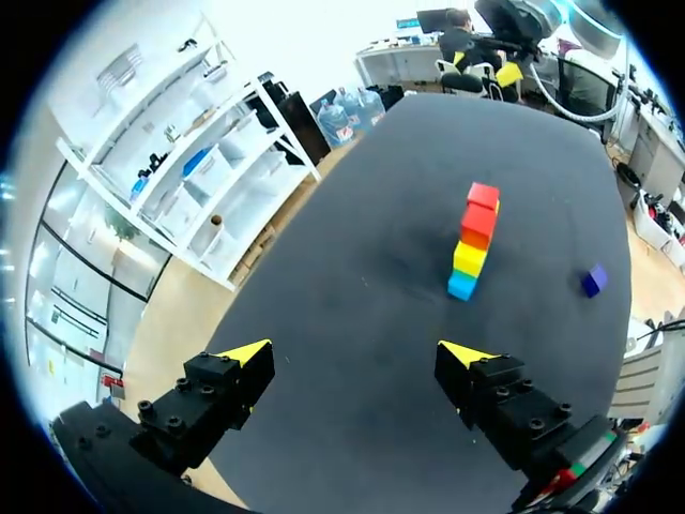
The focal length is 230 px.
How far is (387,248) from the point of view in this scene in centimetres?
34.9

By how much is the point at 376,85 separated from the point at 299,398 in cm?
287.7

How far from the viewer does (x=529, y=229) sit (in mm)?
271

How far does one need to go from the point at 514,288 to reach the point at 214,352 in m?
0.529

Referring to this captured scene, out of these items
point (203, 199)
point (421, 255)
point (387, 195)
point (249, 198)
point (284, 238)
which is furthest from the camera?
point (249, 198)

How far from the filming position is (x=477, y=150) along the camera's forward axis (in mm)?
386

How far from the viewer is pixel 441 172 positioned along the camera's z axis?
38.8 cm

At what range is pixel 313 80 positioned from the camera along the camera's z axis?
1726 mm

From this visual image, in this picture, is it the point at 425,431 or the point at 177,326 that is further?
the point at 177,326

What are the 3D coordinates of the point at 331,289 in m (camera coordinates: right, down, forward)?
(-0.034, 0.043, 0.348)

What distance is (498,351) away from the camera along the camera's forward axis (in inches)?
8.57

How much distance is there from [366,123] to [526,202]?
72.87 inches

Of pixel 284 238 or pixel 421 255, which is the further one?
pixel 284 238

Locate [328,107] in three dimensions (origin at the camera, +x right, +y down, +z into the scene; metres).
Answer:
(-0.221, -1.353, 1.638)

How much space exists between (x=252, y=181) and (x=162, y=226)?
784 mm

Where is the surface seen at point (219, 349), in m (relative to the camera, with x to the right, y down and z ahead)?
(-0.262, 0.173, 0.364)

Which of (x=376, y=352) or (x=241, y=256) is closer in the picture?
(x=376, y=352)

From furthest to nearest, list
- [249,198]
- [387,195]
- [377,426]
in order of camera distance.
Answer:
[249,198] → [387,195] → [377,426]

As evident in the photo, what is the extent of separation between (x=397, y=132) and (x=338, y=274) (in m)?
0.414

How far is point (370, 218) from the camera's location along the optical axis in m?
0.392

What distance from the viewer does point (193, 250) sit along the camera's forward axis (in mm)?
1316

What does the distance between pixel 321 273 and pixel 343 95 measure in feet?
6.559

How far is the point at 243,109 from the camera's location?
4.516 ft
